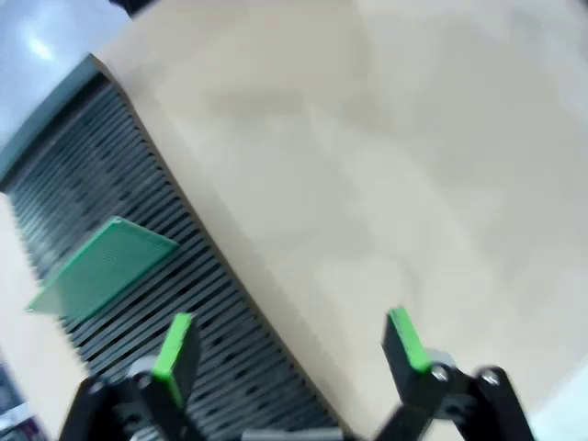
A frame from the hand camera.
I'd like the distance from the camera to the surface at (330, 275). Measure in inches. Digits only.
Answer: 10.4
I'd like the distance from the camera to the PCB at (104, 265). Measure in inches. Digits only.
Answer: 8.2
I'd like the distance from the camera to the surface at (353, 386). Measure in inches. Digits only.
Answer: 10.0
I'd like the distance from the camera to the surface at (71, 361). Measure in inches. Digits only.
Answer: 10.7
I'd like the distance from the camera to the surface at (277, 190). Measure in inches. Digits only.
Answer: 10.7
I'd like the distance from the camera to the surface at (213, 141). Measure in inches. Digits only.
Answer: 11.0
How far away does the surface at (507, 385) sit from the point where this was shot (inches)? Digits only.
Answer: 3.2
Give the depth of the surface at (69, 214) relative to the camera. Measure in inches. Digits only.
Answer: 10.3
